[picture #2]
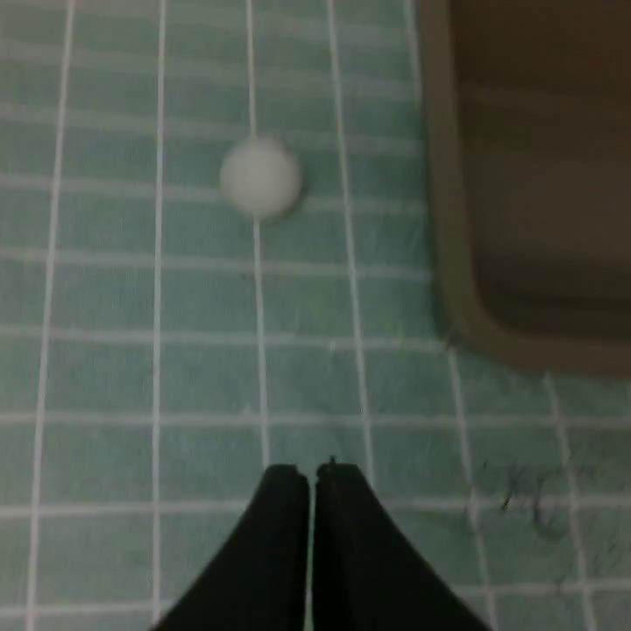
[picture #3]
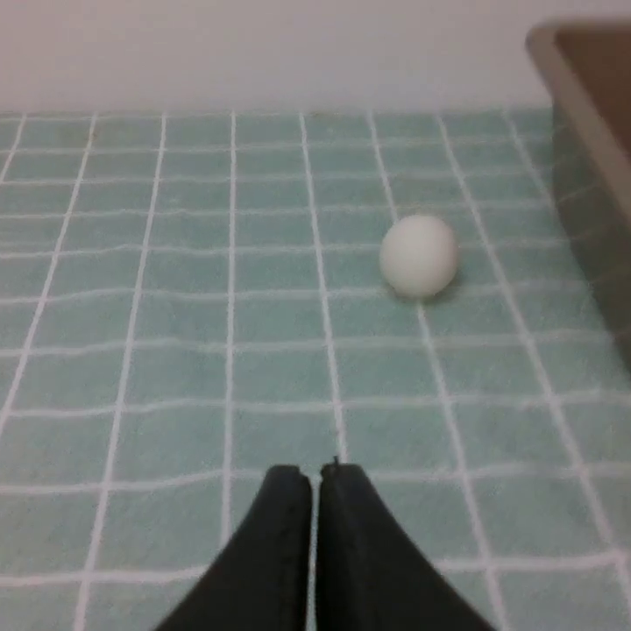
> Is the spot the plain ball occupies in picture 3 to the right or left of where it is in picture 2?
Right.
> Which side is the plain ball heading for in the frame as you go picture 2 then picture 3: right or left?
Right.
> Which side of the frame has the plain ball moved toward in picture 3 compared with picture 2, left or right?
Right.
